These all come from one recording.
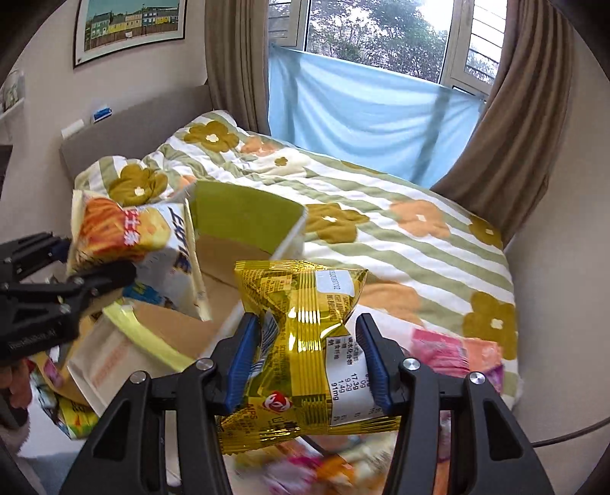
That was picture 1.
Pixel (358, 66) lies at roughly 98.9 cm from the camera.
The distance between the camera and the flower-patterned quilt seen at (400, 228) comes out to 85.2 cm.
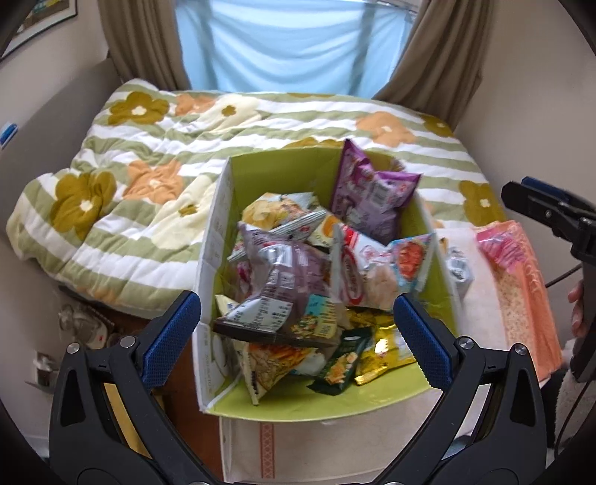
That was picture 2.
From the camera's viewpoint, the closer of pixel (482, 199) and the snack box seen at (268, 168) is the snack box seen at (268, 168).
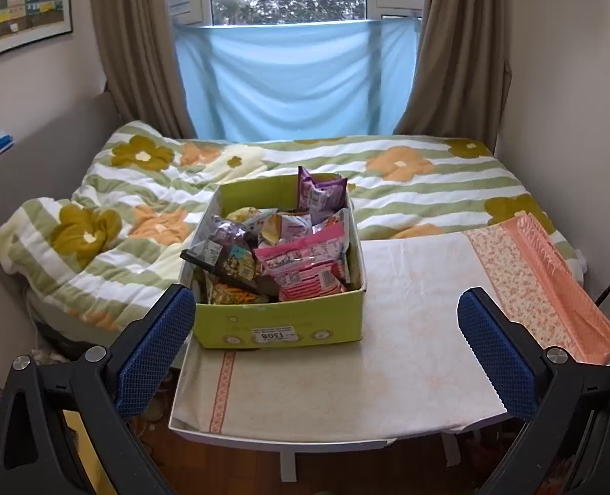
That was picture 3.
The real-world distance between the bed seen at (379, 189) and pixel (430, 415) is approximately 87.7 cm.
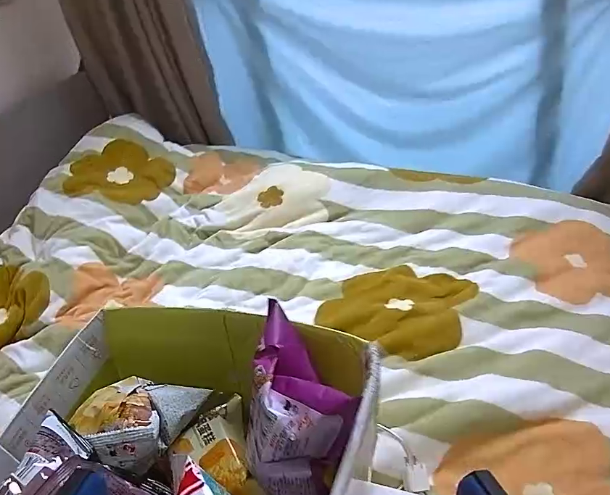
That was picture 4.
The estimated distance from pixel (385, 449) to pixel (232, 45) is 134.2 cm.
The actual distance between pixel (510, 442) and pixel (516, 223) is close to 54.8 cm.
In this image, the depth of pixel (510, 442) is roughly 51.8 cm.
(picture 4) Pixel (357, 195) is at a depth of 106.9 cm.
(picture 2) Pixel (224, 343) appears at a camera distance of 22.0 cm.
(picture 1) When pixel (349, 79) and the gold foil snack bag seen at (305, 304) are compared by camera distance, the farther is pixel (349, 79).
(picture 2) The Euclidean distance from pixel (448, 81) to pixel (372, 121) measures 69.0 cm.
